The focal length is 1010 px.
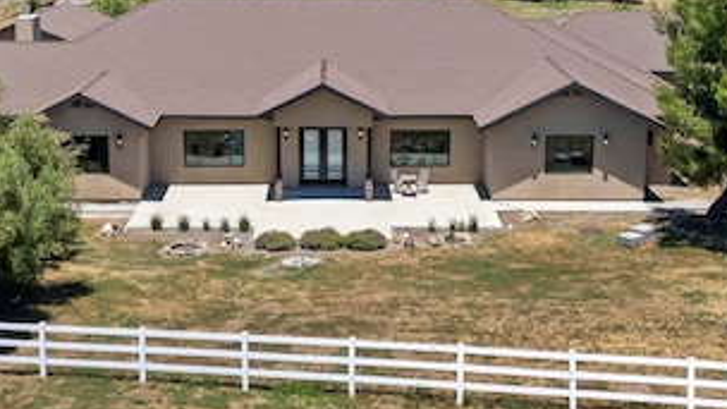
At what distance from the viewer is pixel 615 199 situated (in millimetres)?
31122

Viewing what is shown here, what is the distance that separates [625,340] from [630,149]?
1223 centimetres

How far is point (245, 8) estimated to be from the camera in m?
37.2

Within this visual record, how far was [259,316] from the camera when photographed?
21314 millimetres

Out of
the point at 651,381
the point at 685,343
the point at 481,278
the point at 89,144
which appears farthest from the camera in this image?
the point at 89,144

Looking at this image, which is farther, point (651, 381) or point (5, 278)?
point (5, 278)

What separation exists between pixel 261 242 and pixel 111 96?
314 inches

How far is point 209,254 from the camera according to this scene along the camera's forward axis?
85.4 feet

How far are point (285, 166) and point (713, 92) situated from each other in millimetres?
13006

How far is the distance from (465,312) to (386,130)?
11.4 m

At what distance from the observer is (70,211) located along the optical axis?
72.1ft

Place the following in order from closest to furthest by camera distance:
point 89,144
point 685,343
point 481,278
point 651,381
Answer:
1. point 651,381
2. point 685,343
3. point 481,278
4. point 89,144

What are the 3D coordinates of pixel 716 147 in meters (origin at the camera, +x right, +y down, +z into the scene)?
(9.03, -1.49, 26.08)

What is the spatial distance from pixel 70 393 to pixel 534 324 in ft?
30.2

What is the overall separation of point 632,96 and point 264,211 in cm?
1200

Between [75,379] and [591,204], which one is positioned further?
[591,204]

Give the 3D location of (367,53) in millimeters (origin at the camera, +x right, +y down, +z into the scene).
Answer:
(122, -5174, 34381)

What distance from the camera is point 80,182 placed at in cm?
3070

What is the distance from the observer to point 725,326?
20827 mm

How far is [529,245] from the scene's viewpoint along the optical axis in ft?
88.1

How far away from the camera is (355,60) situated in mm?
33897

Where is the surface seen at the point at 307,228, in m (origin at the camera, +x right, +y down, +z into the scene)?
(-1.55, 0.64, 27.90)
